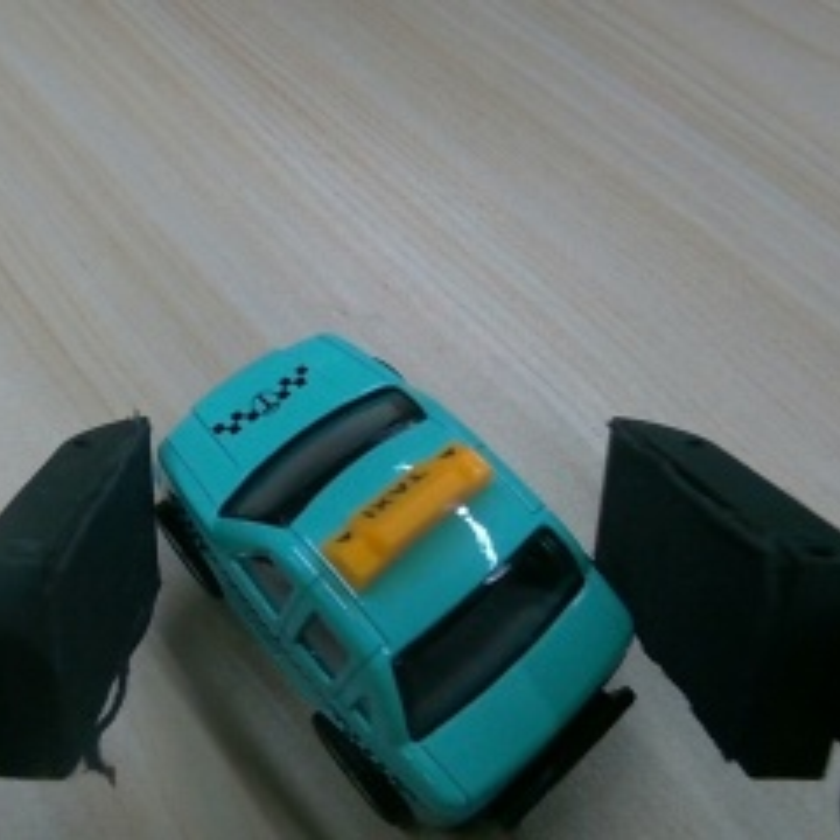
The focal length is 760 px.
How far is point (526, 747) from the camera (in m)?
0.08
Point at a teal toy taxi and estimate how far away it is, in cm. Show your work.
Position in the image: (397, 526)
Endpoints: (285, 666), (524, 483)
Size in pixels = √((524 − 285)² + (666 − 483)²) = 301 px
Real size ≈ 3.7 cm
Distance from the camera = focal length × real size ÷ size in pixels = 760 × 3.7 ÷ 301 = 9.3 cm
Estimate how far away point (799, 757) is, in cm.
6.8
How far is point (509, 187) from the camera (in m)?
0.15
